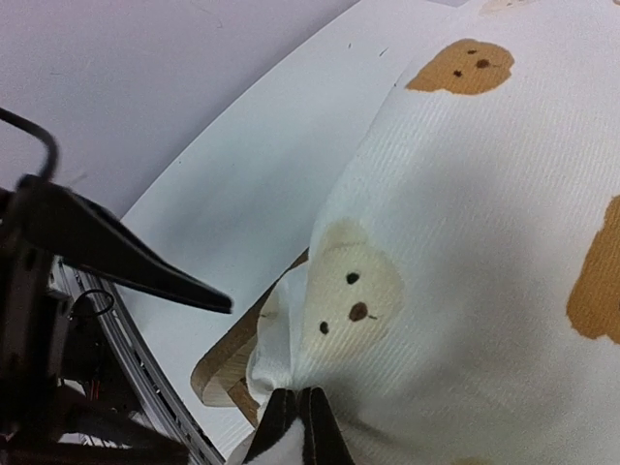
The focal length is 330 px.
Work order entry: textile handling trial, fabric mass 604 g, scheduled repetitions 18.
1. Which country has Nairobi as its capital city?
Nairobi is the capital city of Kenya.
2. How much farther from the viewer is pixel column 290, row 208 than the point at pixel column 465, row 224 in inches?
12
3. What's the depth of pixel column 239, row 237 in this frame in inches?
15
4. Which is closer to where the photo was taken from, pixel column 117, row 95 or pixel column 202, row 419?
pixel column 202, row 419
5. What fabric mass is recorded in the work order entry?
The recorded fabric mass is 604 g.
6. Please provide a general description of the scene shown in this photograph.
The photograph shows a close view of a white, ribbed fabric printed with bear faces in brown and cream. Dark gripper fingers are visible at the left and at the bottom, where the lower ones meet the fabric. A pale, smooth surface with a curved edge lies behind the fabric, along with a brownish piece partly covered by it.
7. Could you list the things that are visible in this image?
Visible are a white fabric with printed bear faces, dark gripper fingers, a brownish flat-edged piece, a pale curved surface, and a metallic rail-like strip.
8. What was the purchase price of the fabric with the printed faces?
The photo cannot show its price.
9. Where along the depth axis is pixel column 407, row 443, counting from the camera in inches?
3
